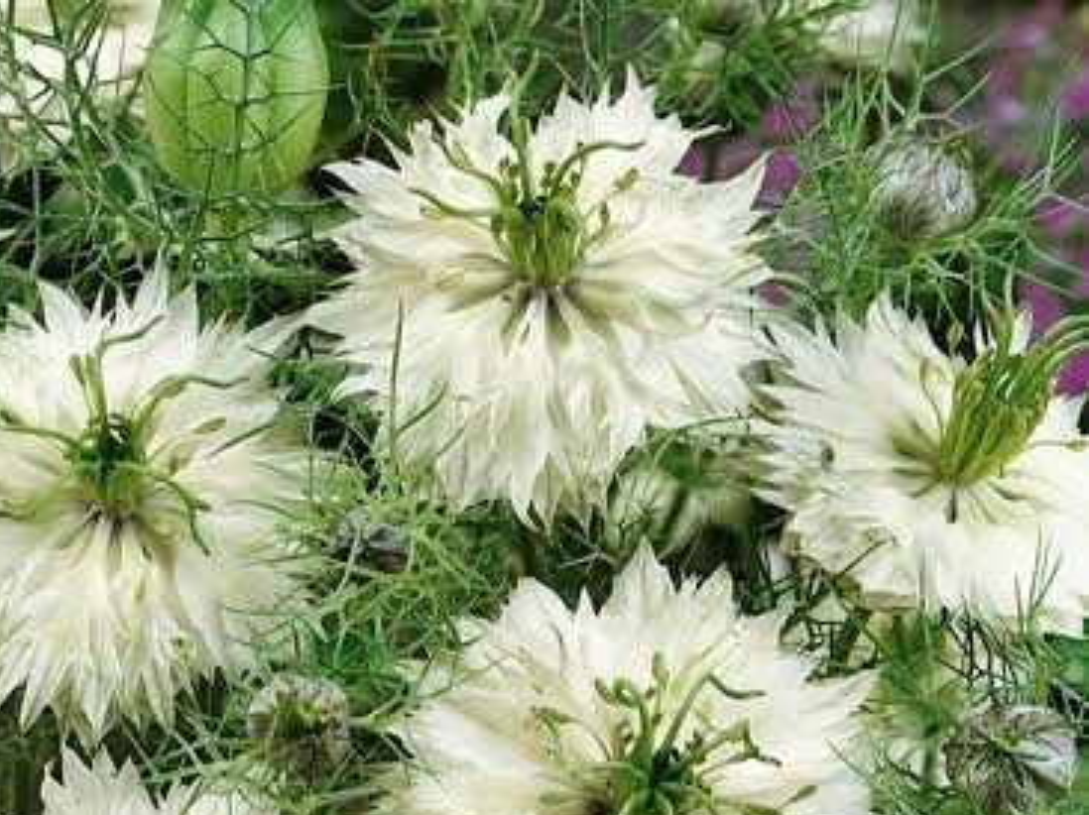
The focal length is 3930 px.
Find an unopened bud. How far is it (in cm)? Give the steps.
Location: (1013, 759)
Edge pixels: (950, 768), (1075, 751)
Span in pixels = √((1075 − 950)² + (768 − 751)²) = 126 px
Physical span ≈ 1.1 cm
Distance = focal length × physical span ÷ span in pixels = 3930 × 1.1 ÷ 126 = 34.3 cm
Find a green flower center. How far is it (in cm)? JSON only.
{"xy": [662, 786], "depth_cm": 33.1}
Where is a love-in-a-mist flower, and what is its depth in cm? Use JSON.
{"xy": [641, 813], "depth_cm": 33.3}
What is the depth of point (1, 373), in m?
0.356
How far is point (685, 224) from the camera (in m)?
0.355
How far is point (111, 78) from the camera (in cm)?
40.3
